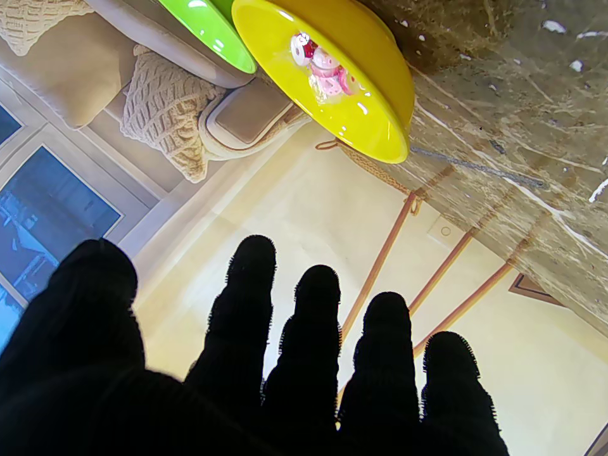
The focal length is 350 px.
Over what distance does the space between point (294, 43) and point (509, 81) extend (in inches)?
5.56

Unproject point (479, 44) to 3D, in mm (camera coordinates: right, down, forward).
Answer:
(84, -89, 175)

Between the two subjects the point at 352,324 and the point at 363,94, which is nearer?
the point at 363,94

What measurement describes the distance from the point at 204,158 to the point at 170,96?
13.4 centimetres

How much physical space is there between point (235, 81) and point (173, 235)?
29.2 cm

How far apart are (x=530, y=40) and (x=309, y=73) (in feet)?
0.490

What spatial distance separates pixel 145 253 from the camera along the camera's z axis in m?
0.545

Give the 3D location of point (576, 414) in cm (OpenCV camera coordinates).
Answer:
(38.6, 26.7, 51.6)

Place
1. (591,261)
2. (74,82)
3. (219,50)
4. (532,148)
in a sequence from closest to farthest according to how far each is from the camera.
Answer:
(532,148), (591,261), (219,50), (74,82)

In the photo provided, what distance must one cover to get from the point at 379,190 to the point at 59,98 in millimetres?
601

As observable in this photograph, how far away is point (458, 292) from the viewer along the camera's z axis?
560 mm

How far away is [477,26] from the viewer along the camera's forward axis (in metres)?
0.166

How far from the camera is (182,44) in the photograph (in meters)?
0.619

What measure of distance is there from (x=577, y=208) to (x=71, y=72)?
77.7 centimetres

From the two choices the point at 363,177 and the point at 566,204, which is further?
the point at 363,177

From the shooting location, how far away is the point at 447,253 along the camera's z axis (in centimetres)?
57.1

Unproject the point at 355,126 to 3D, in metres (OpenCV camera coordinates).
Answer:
(0.040, -0.080, 0.280)

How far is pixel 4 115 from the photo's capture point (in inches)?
23.44

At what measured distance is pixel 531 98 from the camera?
183 mm

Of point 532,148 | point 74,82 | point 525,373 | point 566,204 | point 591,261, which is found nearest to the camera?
point 532,148

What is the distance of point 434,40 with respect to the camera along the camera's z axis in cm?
19.5

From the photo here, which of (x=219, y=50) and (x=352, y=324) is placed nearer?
(x=219, y=50)

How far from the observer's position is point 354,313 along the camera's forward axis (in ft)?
1.847
